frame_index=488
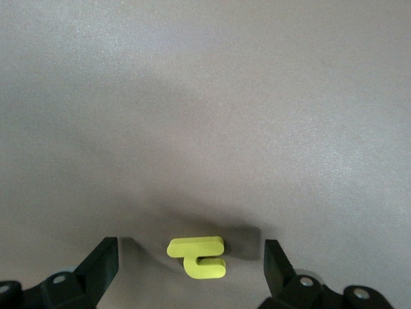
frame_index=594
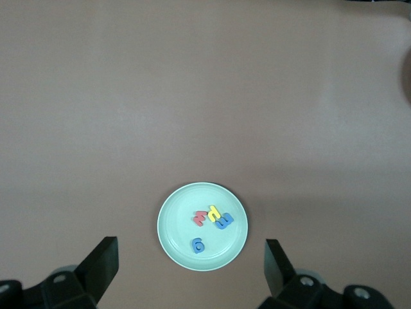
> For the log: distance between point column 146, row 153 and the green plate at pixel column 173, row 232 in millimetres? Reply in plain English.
Around 190 mm, point to point.
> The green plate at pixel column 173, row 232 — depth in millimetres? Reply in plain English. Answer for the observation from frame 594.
The depth is 568 mm.
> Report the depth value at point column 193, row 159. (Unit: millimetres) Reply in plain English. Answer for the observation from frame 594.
Around 566 mm.
